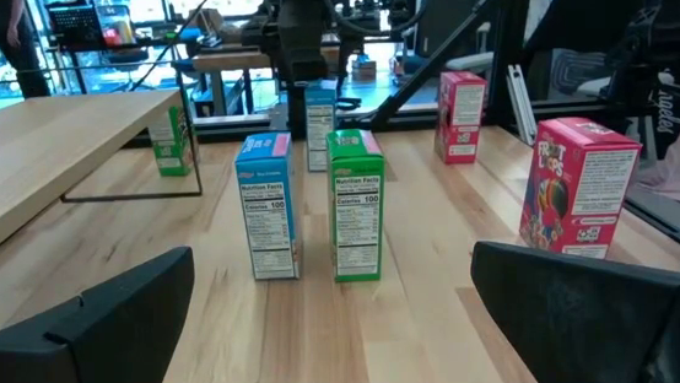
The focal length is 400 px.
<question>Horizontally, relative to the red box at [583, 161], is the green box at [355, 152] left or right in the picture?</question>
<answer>Left.</answer>
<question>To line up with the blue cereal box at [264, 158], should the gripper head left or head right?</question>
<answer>Left.</answer>
